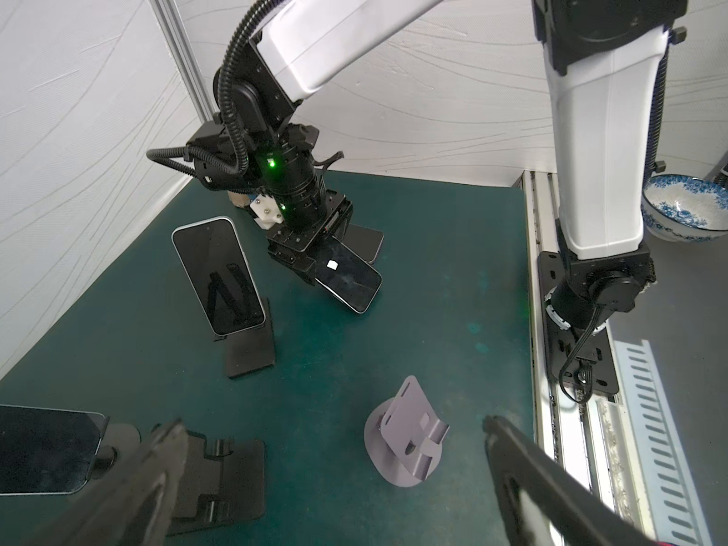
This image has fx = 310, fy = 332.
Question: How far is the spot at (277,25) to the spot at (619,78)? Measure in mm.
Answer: About 226 mm

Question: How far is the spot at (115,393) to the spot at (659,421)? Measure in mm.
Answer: About 666 mm

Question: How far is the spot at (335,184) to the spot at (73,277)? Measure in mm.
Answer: About 516 mm

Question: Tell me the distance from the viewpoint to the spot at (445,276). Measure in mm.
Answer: About 497 mm

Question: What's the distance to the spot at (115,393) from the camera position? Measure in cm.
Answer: About 39.9 cm

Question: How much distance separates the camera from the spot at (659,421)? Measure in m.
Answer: About 0.372 m

